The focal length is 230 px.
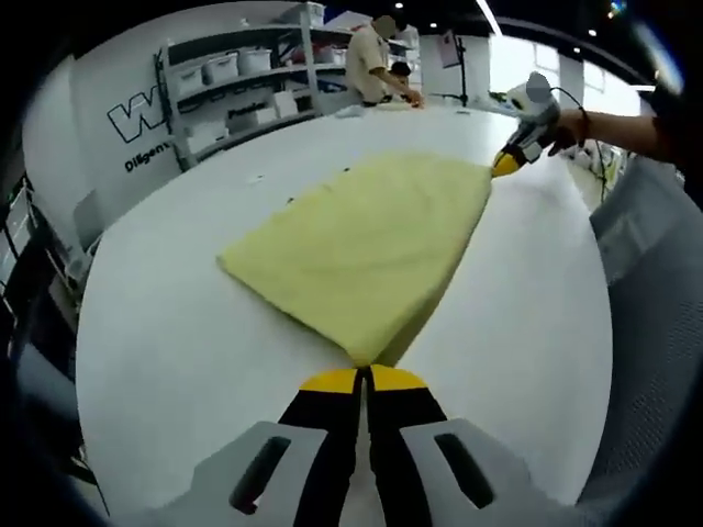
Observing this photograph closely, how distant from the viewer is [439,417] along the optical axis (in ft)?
0.207

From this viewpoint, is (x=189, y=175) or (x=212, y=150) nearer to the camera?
(x=189, y=175)

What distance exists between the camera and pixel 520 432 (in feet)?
0.278

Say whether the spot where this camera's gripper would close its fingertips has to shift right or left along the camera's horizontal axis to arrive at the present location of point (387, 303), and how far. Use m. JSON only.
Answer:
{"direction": "right", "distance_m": 0.024}

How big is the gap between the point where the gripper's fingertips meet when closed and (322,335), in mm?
37

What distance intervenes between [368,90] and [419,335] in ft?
5.478

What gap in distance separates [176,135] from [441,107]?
205.9 centimetres

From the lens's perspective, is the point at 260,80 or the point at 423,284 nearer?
the point at 423,284

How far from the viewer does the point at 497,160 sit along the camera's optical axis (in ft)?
0.956

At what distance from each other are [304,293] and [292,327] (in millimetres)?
29

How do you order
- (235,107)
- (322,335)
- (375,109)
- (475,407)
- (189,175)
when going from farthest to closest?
(235,107) → (375,109) → (189,175) → (322,335) → (475,407)

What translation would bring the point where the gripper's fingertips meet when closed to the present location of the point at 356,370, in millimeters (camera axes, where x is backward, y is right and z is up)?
(25, 2, 1)

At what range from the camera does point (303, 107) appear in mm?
2280

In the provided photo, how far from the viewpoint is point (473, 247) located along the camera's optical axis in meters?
0.205

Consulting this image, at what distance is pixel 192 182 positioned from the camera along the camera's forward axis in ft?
1.718

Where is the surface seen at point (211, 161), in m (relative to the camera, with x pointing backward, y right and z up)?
(-0.682, -0.538, 0.377)

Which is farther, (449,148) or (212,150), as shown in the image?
(212,150)

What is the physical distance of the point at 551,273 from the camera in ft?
0.547

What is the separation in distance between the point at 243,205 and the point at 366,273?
0.254 metres

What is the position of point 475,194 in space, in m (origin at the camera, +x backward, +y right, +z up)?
(-0.273, 0.158, 0.092)

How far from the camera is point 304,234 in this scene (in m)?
0.238

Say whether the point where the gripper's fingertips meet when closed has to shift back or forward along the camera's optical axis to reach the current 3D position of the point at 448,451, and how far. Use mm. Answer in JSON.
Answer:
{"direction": "back", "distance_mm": 75}

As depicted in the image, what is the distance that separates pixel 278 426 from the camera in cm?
5.8

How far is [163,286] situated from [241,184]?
0.267 meters

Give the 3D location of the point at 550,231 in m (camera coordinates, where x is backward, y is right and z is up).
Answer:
(-0.213, 0.241, 0.040)

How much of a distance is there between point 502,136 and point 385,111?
676 millimetres

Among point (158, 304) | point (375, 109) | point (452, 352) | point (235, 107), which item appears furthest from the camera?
point (235, 107)
